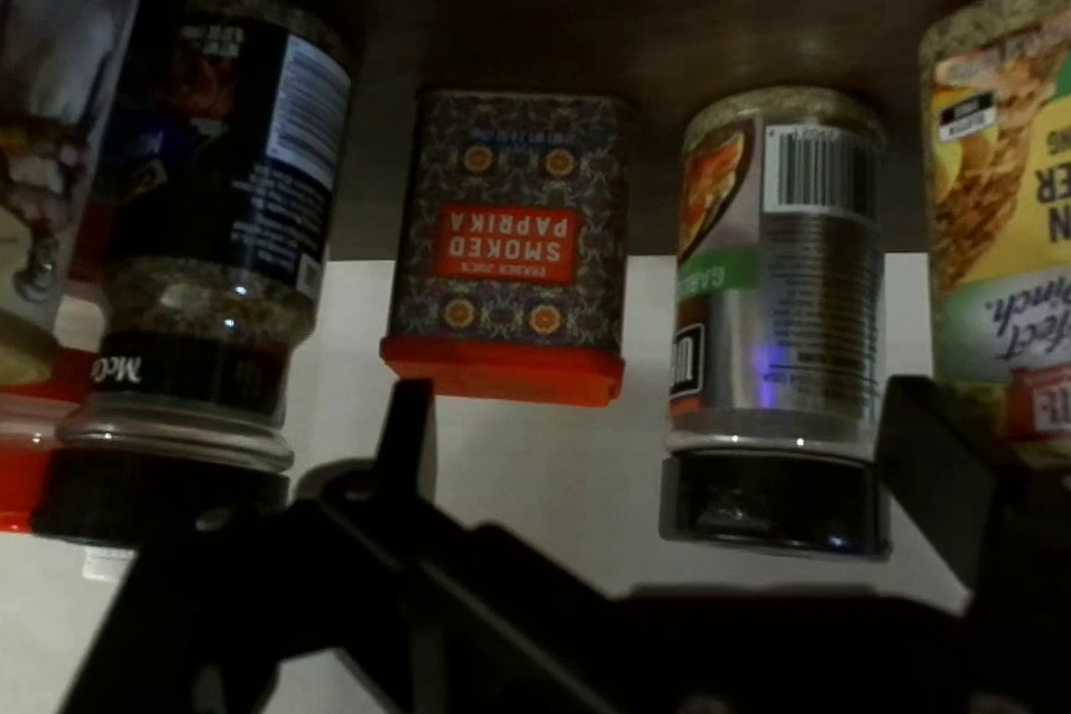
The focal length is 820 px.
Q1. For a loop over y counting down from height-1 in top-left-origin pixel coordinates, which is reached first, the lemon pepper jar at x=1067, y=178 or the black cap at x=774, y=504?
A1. The black cap.

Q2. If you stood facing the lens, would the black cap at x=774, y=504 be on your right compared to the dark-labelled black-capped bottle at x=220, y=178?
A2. No.

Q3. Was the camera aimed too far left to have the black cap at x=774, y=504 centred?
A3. Yes.

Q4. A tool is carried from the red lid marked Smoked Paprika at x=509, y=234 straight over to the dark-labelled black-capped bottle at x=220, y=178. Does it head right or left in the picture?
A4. Left.

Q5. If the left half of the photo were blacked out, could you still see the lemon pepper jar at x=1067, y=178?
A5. Yes.

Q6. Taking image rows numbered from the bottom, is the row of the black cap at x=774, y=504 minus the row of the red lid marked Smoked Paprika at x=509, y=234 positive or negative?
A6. Negative.

